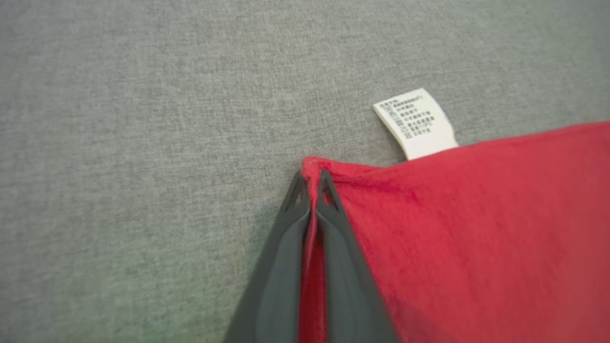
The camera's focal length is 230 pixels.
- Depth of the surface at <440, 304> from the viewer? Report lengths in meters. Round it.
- 0.08 m
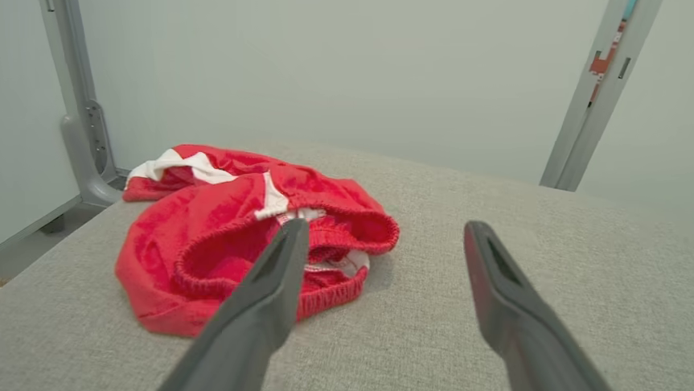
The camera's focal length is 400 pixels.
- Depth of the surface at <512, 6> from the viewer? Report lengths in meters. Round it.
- 0.63 m
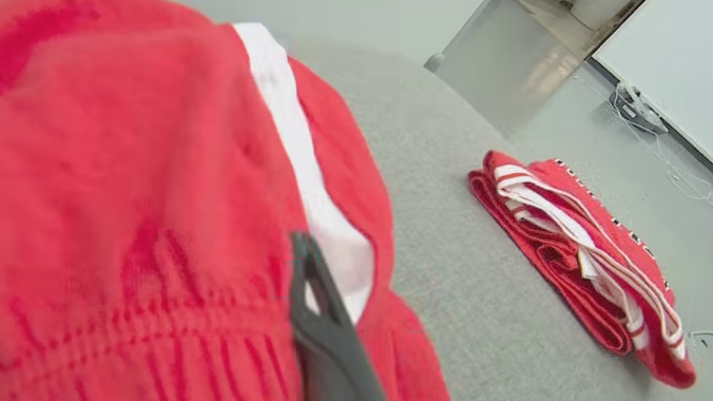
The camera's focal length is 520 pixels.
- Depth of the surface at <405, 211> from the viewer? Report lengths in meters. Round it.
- 0.31 m
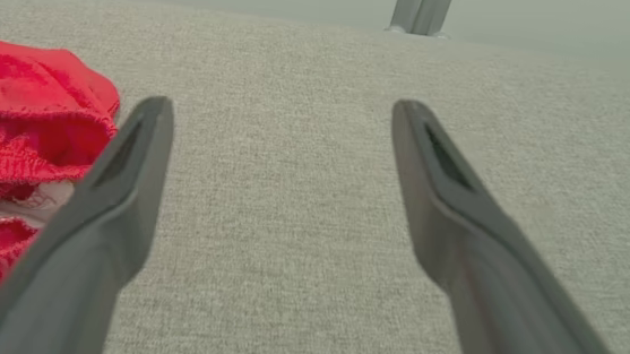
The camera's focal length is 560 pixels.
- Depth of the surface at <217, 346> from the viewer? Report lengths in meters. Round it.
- 0.21 m
